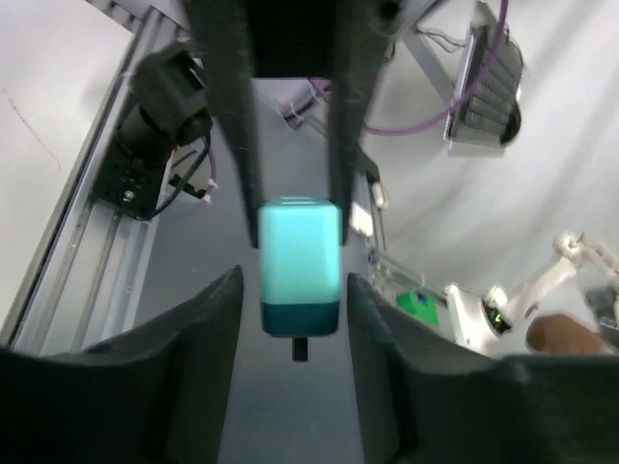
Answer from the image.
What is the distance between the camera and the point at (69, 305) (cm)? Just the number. 35.3
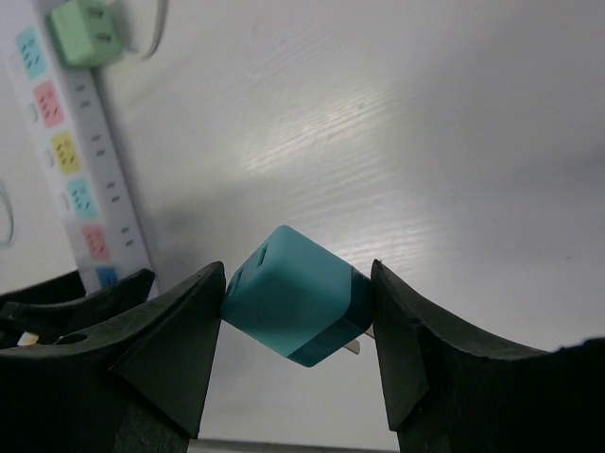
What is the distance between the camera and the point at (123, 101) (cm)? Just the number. 32.0
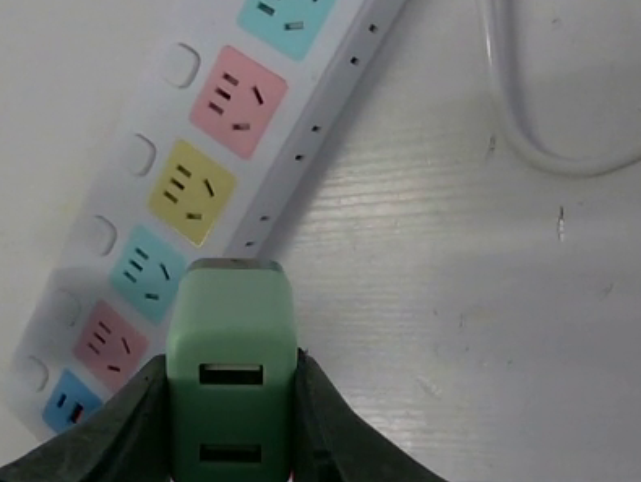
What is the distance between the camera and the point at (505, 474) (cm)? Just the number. 24.7
